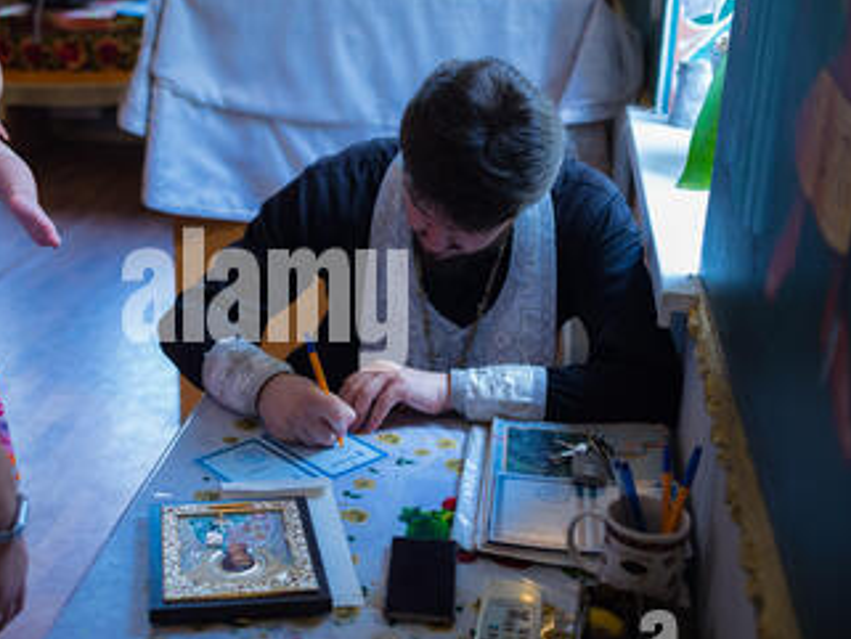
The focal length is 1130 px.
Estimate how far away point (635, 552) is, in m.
1.049
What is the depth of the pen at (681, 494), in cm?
109.2
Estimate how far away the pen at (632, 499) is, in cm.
110.9
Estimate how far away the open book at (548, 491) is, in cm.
128.9
